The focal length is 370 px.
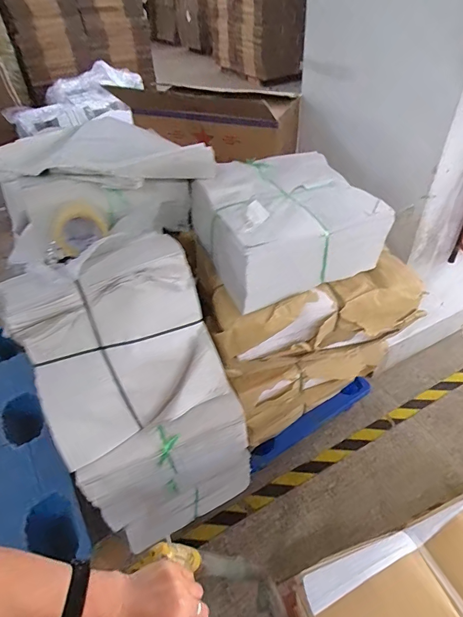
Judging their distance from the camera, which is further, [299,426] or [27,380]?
[27,380]

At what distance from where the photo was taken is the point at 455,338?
184.7 centimetres

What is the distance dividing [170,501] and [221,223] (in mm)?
763

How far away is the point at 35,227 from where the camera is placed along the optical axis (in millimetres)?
925

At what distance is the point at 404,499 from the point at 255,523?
0.527m

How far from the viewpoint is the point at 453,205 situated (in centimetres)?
120.9

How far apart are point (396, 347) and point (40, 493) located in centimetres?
152.0

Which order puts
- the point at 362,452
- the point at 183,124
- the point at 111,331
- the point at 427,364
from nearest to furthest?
the point at 111,331
the point at 183,124
the point at 362,452
the point at 427,364

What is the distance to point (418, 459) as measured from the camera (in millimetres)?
1408

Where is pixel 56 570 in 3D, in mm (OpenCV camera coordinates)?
(-199, 298, 426)

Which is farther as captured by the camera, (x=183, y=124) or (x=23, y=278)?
(x=183, y=124)

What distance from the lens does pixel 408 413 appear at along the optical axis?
1.566 meters

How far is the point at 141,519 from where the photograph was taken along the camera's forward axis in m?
1.019

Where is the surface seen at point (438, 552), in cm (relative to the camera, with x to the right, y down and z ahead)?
(33.8, 39.8, 61.1)

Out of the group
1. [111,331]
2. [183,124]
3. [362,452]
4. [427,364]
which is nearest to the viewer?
[111,331]

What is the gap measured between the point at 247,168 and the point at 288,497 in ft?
3.663

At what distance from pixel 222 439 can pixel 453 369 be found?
1.333 metres

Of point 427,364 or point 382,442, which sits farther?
point 427,364

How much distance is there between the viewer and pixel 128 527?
1013mm

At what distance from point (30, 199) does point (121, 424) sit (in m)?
0.564

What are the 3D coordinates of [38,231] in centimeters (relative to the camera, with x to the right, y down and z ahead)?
(-46.8, -18.6, 90.5)

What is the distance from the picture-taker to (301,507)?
51.60 inches

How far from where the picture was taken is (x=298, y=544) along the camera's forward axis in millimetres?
1229
